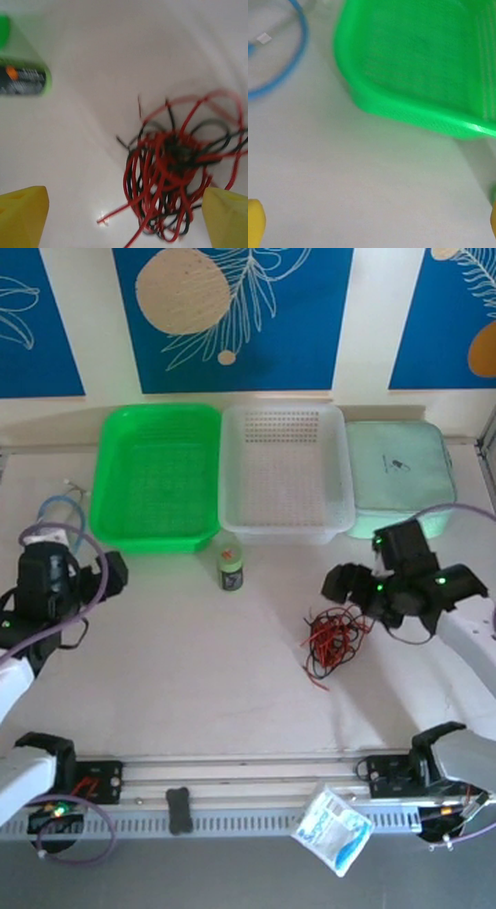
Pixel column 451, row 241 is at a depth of 272 mm.
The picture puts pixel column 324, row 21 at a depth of 350 mm.
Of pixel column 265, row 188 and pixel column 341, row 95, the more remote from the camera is pixel column 341, row 95.
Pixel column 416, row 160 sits 301 mm from the camera.
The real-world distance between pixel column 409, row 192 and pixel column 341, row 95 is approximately 150 mm.
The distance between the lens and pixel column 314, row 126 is 280 mm.
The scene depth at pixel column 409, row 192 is 281 mm.
